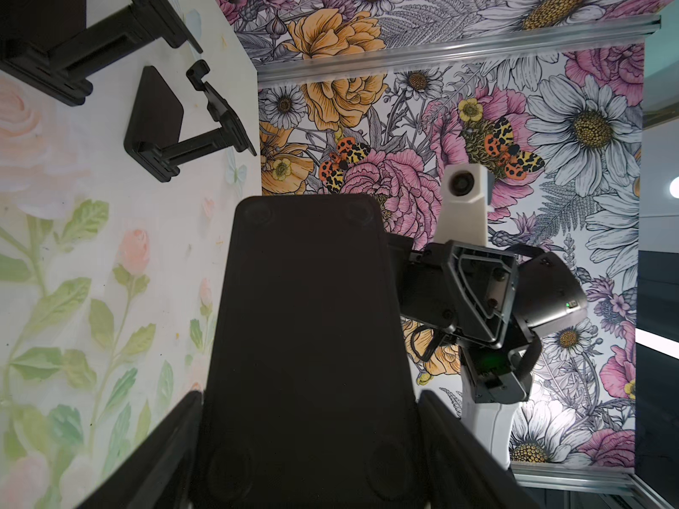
Which is the closer of the two, pixel (39, 55) or pixel (300, 153)? -> pixel (39, 55)
Pixel (36, 297) is how far from the camera in centimetres? A rough figure will do. -> 20
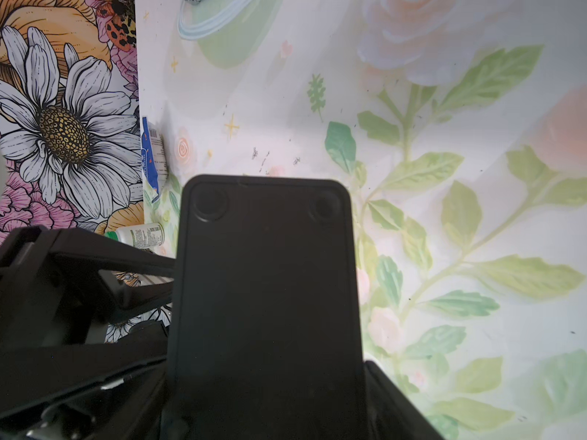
Which is the closer of the two, pixel (506, 353) or pixel (10, 56)? -> pixel (506, 353)
Pixel (368, 321) is how far from the camera in centimetres? A rough figure will do. -> 27
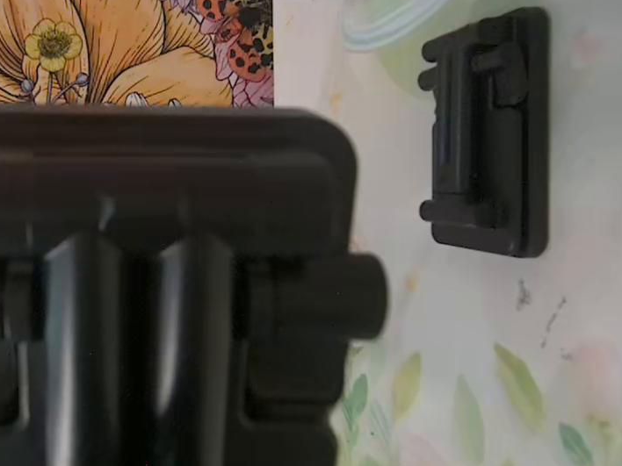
Which is the closer of the two, pixel (243, 34) or pixel (443, 154)? -> pixel (443, 154)
Pixel (38, 308) is how far from the camera in centimetres? A rough figure will do. -> 7
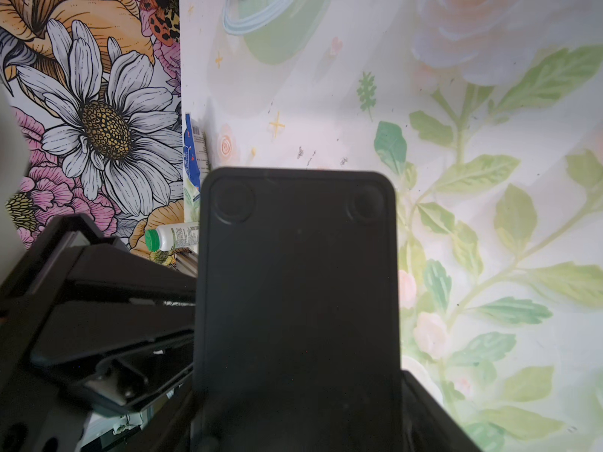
Which is the closer of the two, pixel (450, 209) or pixel (534, 243)? -> pixel (534, 243)
Pixel (472, 337) is how far from the camera in centimetres? A rough figure will do. -> 23
